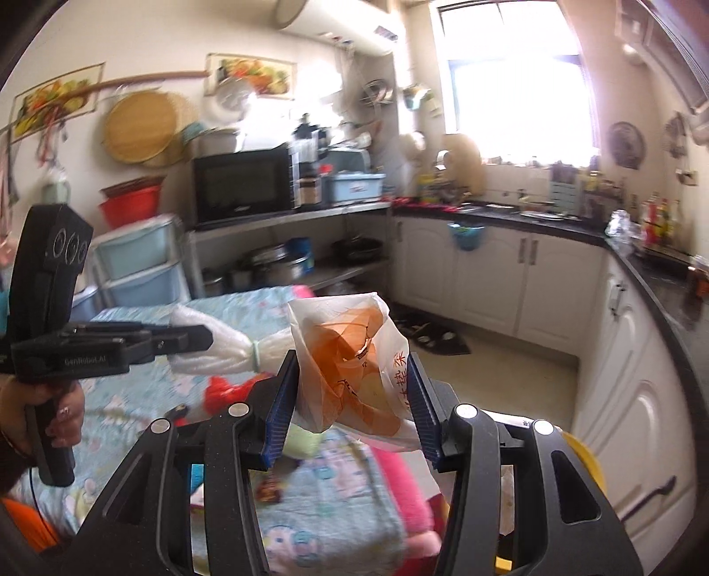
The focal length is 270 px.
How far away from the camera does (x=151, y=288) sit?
81.7 cm

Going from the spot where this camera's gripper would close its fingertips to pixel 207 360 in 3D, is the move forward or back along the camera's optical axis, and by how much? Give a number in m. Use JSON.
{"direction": "forward", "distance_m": 0.045}

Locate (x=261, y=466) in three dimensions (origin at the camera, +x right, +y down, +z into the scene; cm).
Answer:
(-2.6, 5.1, 6.4)

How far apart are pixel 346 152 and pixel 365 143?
0.140m

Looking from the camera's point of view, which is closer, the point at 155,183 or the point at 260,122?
the point at 155,183

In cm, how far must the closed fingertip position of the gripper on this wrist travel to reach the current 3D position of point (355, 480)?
24.6

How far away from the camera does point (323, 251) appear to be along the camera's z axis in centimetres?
179.4

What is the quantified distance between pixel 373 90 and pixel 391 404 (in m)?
2.048

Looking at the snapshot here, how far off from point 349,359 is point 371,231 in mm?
1743

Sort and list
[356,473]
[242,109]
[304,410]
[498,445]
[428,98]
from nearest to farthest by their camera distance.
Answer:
[498,445] < [304,410] < [356,473] < [242,109] < [428,98]

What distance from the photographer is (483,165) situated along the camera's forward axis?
1.625 m

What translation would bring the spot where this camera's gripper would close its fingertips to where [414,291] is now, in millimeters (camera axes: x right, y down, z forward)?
(402, -32, 1589)

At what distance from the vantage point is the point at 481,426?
0.066m

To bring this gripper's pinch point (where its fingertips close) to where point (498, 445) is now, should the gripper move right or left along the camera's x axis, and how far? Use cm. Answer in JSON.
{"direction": "right", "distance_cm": 3.9}

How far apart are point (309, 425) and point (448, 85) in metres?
2.347

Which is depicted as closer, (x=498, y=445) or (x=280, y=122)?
(x=498, y=445)

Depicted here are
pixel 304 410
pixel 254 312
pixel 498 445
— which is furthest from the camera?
pixel 254 312

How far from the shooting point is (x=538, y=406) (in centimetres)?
94.5

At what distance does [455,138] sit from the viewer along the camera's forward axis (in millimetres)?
1658

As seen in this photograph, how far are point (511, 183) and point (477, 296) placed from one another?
2.822ft

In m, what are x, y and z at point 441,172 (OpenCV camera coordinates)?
(0.560, -0.742, 1.527)

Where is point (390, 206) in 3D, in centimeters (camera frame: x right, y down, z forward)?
(23.4, -51.9, 161.1)

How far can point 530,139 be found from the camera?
1346 millimetres

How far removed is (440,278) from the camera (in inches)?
61.37

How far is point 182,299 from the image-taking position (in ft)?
3.104

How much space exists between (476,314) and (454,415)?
154.8cm
